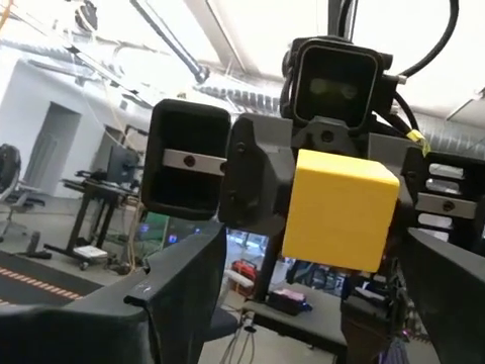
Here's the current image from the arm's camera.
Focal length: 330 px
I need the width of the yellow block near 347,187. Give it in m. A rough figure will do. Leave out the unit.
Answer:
0.03
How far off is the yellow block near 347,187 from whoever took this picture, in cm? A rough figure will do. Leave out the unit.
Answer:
9
